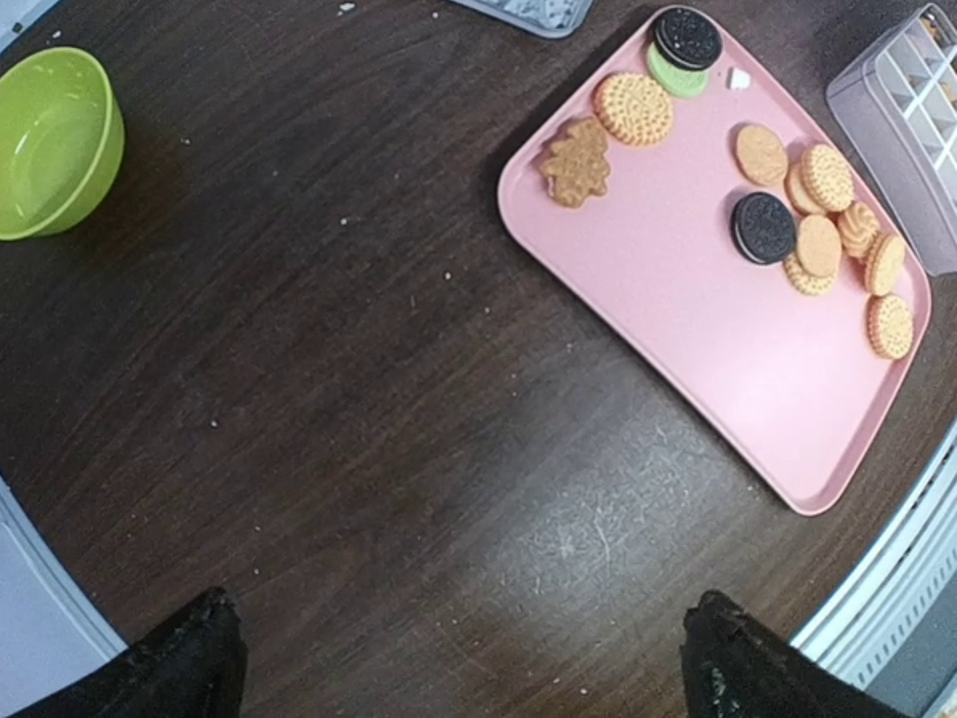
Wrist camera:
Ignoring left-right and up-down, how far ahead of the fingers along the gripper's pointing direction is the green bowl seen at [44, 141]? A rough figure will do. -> 9 in from the fingertips.
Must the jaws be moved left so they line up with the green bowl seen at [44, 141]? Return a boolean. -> true
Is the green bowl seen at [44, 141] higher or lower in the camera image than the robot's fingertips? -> In the camera image, the green bowl seen at [44, 141] appears higher than the robot's fingertips.
